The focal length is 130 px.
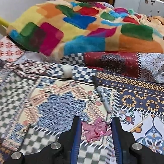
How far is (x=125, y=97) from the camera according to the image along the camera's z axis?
353 millimetres

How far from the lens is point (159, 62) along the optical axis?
43.6 centimetres

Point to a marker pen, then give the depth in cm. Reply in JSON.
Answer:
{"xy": [102, 97], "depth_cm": 35.0}

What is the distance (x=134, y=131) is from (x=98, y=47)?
338 millimetres

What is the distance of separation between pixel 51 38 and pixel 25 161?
1.961 ft

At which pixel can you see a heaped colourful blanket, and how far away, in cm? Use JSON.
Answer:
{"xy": [97, 34], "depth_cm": 50.4}

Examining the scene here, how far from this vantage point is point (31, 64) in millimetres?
468

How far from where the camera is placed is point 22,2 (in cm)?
131.4

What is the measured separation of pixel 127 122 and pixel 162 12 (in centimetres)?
169.1

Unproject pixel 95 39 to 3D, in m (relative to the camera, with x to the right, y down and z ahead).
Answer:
(0.051, -0.167, 0.496)

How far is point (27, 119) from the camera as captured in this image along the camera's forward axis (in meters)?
0.307

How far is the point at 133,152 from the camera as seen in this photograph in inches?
2.64

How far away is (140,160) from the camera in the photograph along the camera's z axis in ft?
0.196

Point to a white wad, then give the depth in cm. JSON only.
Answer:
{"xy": [67, 72], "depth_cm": 38.8}

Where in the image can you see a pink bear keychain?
(96, 131)

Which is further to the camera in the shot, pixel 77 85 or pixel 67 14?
pixel 67 14

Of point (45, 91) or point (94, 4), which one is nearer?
point (45, 91)

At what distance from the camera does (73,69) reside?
1.418ft

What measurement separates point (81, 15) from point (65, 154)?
0.773m

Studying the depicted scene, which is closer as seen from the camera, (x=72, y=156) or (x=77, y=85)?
(x=72, y=156)

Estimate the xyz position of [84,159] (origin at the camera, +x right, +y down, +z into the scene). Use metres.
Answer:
(0.000, 0.158, 0.241)
